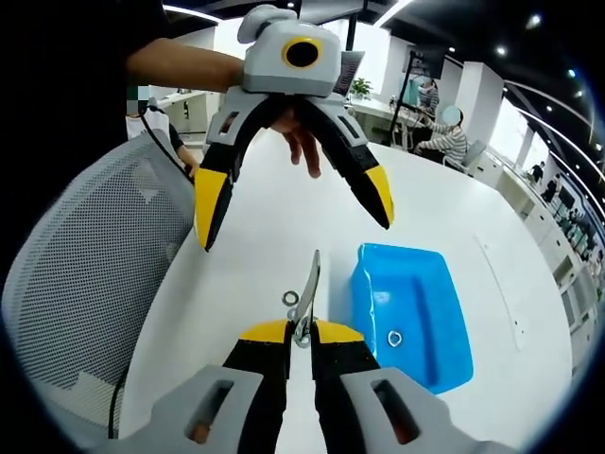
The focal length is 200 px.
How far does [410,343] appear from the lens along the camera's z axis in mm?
178

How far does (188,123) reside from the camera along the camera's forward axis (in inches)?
102.39

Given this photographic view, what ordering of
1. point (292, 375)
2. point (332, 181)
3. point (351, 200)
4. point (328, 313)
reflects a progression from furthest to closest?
1. point (332, 181)
2. point (351, 200)
3. point (328, 313)
4. point (292, 375)

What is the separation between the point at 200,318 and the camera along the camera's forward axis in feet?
0.588

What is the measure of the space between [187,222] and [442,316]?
1.256 ft

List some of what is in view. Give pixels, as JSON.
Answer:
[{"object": "tweezers", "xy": [309, 285]}]

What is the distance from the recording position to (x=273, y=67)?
0.109 m

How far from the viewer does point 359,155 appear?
14.7 cm

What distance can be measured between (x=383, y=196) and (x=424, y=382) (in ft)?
0.676

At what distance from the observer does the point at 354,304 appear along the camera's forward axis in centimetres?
21.0

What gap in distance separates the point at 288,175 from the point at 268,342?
36.7 centimetres

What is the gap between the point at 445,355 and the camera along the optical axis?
0.148 metres

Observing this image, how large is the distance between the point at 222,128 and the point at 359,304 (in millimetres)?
201

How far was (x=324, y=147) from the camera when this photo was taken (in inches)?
6.59

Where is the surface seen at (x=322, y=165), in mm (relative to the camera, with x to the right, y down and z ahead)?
(45, -158, 459)

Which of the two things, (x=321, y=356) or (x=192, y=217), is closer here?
(x=321, y=356)

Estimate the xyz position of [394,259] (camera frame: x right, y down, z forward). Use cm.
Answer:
(11.0, 3.5, 22.3)
